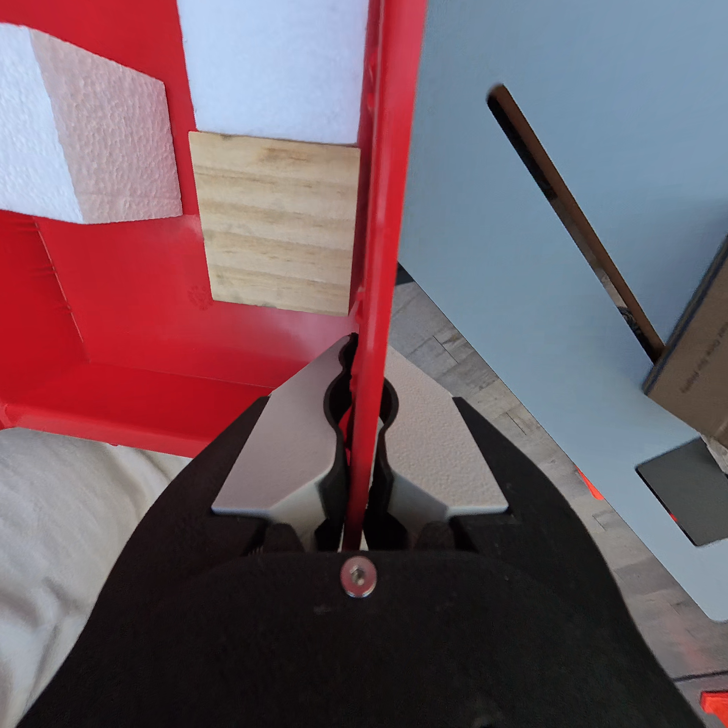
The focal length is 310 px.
Which has the lower depth value, the point at <649, 402> or the point at <642, 2>?
A. the point at <649, 402>
B. the point at <642, 2>
Answer: B
From the viewpoint of this shot, is the point at <379, 543> under 200 mm away?
A. Yes
B. No
Answer: A
For this image, determine the depth of the point at <684, 71>.
A. 275 mm
B. 891 mm
C. 407 mm
D. 602 mm
Answer: A
How do the point at <182, 422> and the point at <614, 476> compare, which is closer to the camera?
A. the point at <182, 422>
B. the point at <614, 476>
Answer: A
Estimate the distance from the camera to the point at <488, 2>.
A. 264 mm
B. 123 mm
C. 569 mm
D. 1223 mm
Answer: A
The point at <614, 476> from the point at <649, 402>, distance?
A. 141 mm
B. 80 mm
Answer: A
Give me the direct distance from the point at <488, 2> to the point at <684, 71>.
A. 188 mm
B. 99 mm
Answer: A
